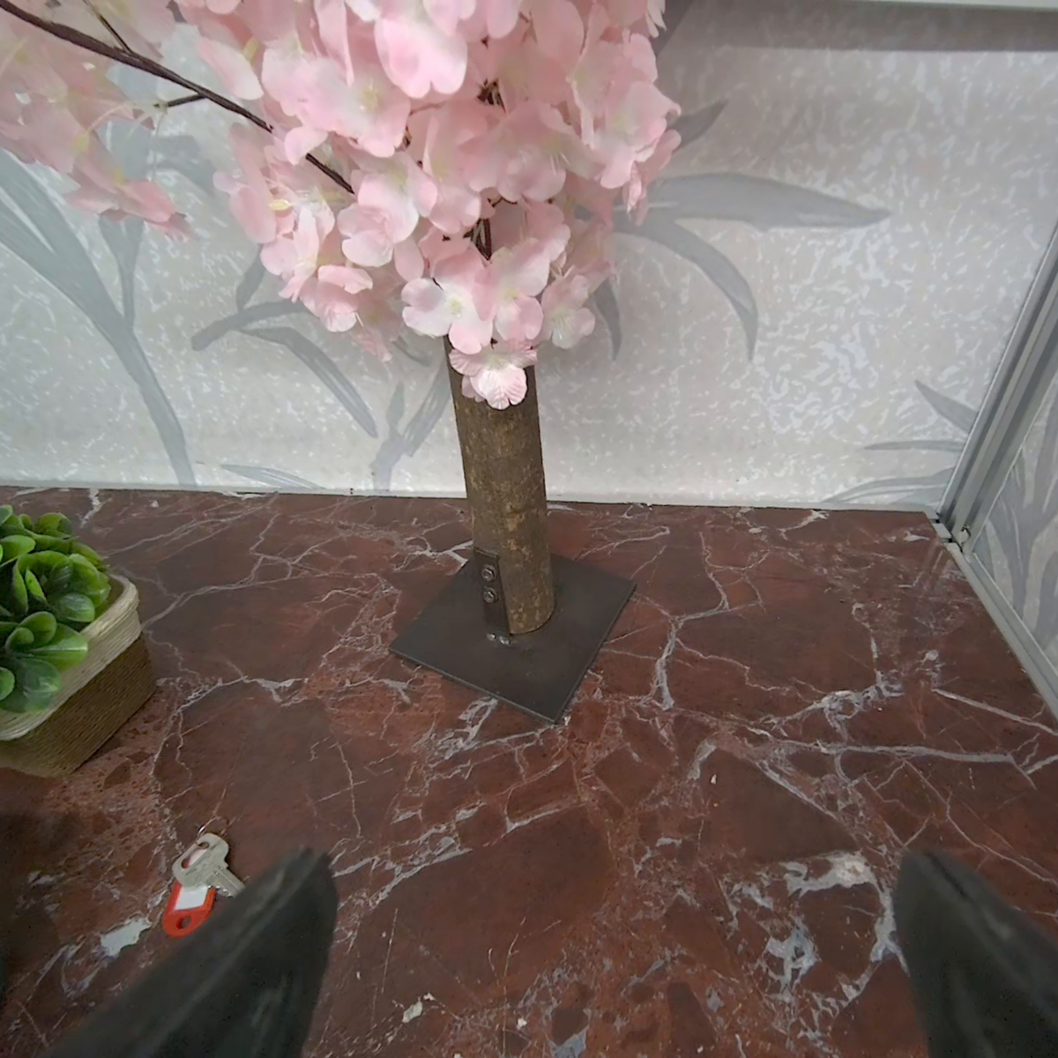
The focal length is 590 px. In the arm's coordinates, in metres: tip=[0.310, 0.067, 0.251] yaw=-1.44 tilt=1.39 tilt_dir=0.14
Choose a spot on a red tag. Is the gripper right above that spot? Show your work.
Red tag: at (188, 905)
Going straight down, the gripper lands: below the picture
Error right in the picture ≈ -0.229 m
Error up in the picture ≈ 0.093 m
Picture right, in the arm's axes = (cos(yaw), sin(yaw)) = (cos(-1.44), sin(-1.44)) = (0.130, -0.991)
Picture up, in the arm's axes = (-sin(yaw), cos(yaw)) = (0.991, 0.130)
Move = error right * picture right + error up * picture up = -0.229 * (0.130, -0.991) + 0.093 * (0.991, 0.130) = (0.062, 0.239) m
Target = tip + move = (0.310, 0.067) + (0.062, 0.239) = (0.372, 0.306) m
Distance to move = sqrt(0.062^2 + 0.239^2) = 0.247 m
Lined up (within 0.02 m)? 0.247 >= 0.02, so no
